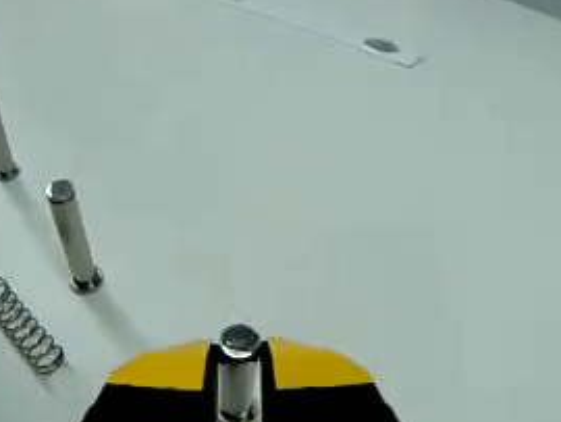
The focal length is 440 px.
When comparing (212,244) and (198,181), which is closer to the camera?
(212,244)

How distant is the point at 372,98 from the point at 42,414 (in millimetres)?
325

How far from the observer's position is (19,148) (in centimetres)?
25.8

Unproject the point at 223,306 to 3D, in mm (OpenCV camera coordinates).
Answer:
(-25, 44, 194)

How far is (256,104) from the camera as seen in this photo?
0.33 m

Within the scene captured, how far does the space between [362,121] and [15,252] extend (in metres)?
0.25

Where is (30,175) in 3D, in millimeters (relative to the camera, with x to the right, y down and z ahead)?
(-154, -17, 240)

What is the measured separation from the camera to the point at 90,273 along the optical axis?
0.605 feet

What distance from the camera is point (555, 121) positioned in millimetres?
369

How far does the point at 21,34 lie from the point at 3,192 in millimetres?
292

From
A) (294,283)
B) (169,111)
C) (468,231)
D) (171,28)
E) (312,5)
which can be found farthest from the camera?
(312,5)

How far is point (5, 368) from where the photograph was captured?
5.92 inches

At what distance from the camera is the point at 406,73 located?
0.41 meters

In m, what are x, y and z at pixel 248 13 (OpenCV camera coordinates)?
(-0.038, -0.241, 0.499)

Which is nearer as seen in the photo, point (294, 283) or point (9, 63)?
point (294, 283)

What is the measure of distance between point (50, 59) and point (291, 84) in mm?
235

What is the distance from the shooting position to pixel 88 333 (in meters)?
0.17

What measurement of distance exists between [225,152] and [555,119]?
33.0 centimetres

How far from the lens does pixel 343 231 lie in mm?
237

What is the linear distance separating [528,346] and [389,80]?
279 millimetres

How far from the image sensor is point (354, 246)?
230 millimetres

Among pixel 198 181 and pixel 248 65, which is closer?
pixel 198 181

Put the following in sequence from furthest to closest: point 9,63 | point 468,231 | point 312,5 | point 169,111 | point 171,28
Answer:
point 312,5 > point 171,28 > point 9,63 > point 169,111 > point 468,231
